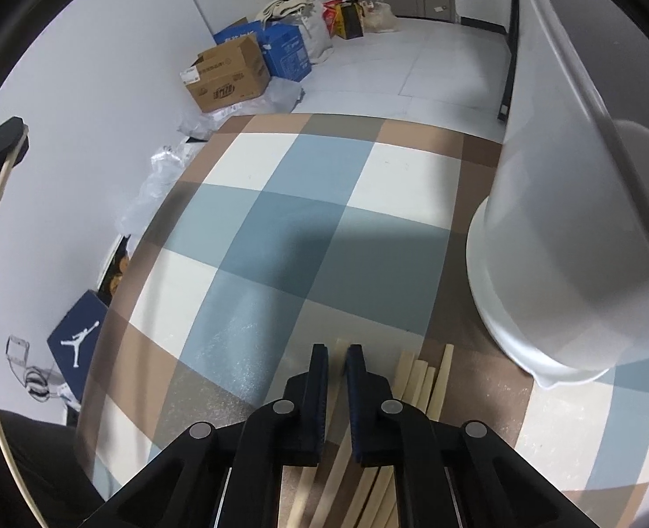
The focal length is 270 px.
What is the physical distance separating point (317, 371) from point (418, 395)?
0.152 ft

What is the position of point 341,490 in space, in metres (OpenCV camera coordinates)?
(0.006, 0.102, 0.091)

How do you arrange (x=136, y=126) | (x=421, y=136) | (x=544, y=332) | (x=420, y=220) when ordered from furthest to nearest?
(x=136, y=126), (x=421, y=136), (x=420, y=220), (x=544, y=332)

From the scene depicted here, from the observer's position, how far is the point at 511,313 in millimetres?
86

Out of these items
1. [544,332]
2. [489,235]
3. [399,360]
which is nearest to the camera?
[544,332]

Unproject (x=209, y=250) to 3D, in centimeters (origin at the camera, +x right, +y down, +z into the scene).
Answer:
(-7.5, -1.0, 16.5)

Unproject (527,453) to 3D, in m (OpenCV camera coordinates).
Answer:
(0.096, 0.088, 0.076)

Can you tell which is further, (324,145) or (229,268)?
(324,145)

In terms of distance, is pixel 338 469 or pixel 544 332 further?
pixel 338 469

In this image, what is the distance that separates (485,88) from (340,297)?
1.143 meters

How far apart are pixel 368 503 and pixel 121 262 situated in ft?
3.010

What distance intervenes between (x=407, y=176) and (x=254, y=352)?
0.439ft

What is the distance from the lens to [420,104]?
77.4 centimetres

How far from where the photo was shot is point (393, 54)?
3.252 ft

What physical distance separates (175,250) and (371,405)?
164mm

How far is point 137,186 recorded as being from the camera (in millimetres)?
718

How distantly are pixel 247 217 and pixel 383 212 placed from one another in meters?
0.085

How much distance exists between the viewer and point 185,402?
125 millimetres

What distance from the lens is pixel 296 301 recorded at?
0.452 feet

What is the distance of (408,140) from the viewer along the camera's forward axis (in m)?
0.168

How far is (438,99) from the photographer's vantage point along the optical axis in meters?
0.774

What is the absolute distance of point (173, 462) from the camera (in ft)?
0.155

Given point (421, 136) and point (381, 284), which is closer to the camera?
point (381, 284)
